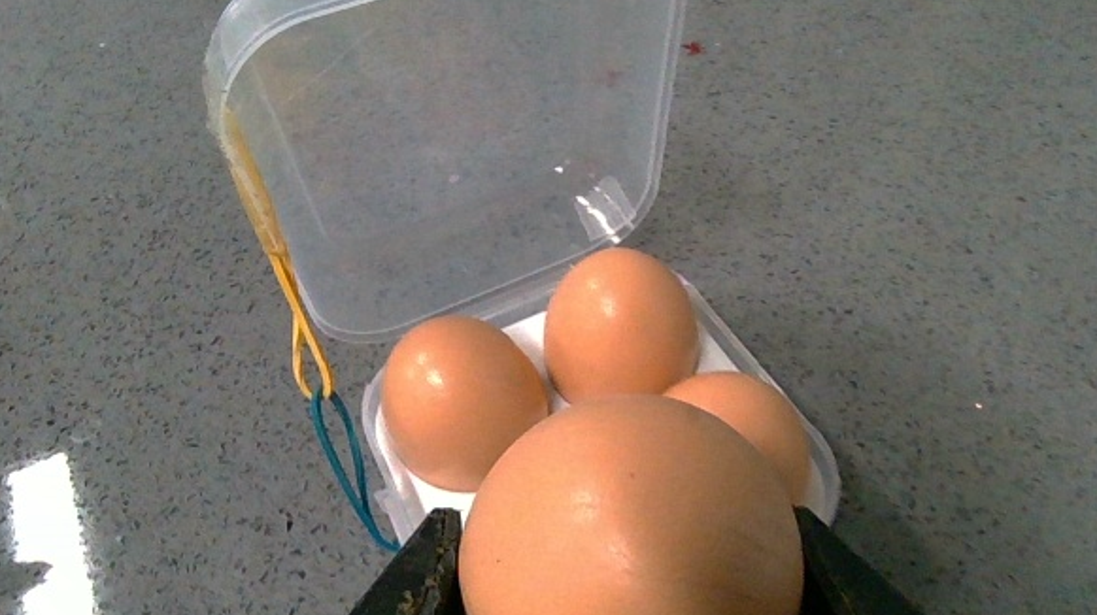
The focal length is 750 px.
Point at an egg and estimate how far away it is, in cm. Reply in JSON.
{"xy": [635, 568], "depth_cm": 7.6}
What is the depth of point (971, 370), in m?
0.235
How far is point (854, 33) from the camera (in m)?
0.365
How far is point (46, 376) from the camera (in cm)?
26.5
